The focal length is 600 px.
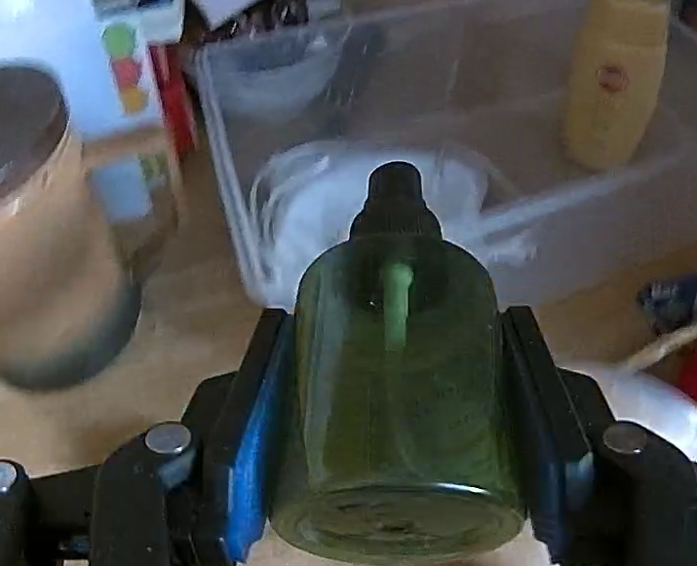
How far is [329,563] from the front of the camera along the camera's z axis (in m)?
0.20

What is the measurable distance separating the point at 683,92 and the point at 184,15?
287mm

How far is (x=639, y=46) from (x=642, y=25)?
0.01m

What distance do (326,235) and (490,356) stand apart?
15.1cm

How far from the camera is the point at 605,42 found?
25.2 centimetres

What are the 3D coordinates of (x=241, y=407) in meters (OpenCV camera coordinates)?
(-0.016, 0.019, 0.089)

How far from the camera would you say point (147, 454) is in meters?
0.08

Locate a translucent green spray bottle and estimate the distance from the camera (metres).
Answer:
(397,373), 0.091 metres

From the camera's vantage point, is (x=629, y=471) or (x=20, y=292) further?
(x=20, y=292)

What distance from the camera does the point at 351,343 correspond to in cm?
9.7

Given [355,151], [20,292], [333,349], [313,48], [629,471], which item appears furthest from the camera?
[313,48]

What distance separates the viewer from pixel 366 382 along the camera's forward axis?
0.298ft

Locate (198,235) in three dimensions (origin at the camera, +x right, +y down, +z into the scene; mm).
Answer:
(-77, -23, 301)

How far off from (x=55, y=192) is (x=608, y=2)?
249mm

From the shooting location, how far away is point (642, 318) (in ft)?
0.83

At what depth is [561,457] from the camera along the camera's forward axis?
0.246ft

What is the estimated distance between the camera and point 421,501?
81mm

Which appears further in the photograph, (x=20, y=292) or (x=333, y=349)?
(x=20, y=292)
